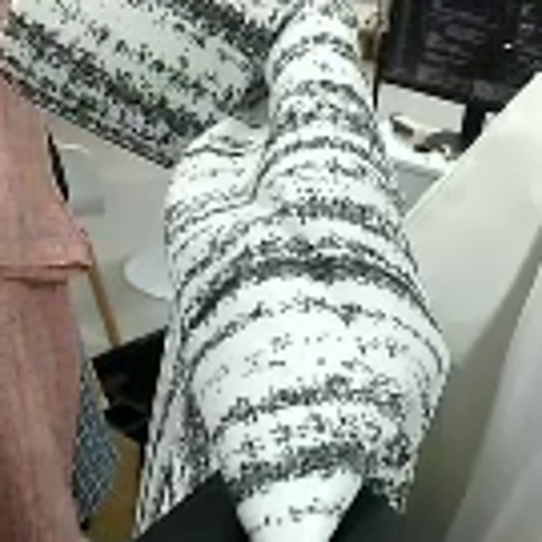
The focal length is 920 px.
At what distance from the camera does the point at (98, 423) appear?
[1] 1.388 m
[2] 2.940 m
[1] 1.388 m
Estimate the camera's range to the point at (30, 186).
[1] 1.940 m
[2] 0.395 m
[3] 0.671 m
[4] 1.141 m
[4] 1.141 m
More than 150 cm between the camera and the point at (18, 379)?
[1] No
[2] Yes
[1] No
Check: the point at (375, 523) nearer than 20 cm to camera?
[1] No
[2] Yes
[2] Yes
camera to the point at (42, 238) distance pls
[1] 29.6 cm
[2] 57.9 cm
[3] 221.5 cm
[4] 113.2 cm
[4] 113.2 cm
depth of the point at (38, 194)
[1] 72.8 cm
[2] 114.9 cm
[2] 114.9 cm
